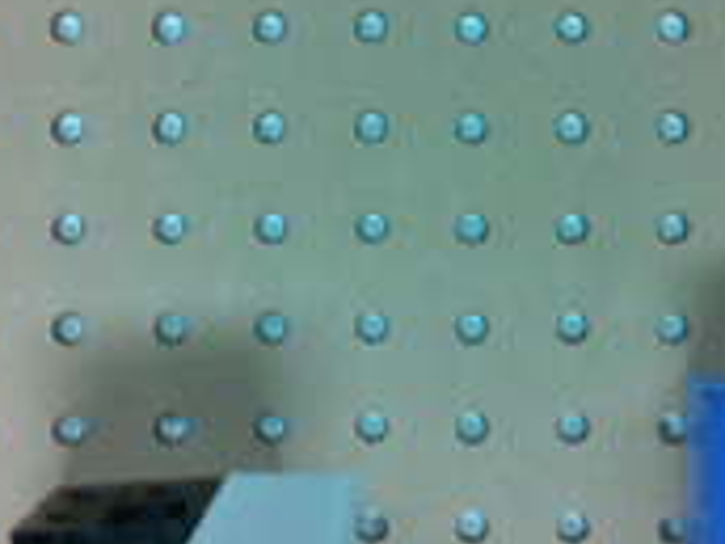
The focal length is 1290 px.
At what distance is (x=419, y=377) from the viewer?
331 millimetres

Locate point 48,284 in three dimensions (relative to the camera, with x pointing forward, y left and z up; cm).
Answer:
(33.3, 7.9, -0.3)

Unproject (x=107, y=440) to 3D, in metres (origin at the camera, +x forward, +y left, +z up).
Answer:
(0.336, 0.064, -0.042)

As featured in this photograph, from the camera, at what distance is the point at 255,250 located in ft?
1.08

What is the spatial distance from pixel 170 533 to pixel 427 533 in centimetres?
7.0

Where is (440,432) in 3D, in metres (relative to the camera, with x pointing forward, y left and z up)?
(0.332, -0.020, -0.041)

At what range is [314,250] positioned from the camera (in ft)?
1.08

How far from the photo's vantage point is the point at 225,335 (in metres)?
0.33

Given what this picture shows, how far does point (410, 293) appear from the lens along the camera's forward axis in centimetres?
32.9

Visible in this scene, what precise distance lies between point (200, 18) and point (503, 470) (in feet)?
0.45

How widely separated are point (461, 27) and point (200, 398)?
0.12 metres

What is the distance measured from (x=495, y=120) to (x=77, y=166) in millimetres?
106

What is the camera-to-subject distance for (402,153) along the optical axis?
32.6cm

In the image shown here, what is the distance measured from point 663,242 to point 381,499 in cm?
9.7

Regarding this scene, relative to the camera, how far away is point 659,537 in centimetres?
33.1

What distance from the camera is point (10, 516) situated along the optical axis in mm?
339

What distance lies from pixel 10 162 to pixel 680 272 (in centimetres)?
17.2

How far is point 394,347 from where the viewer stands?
33.0 cm
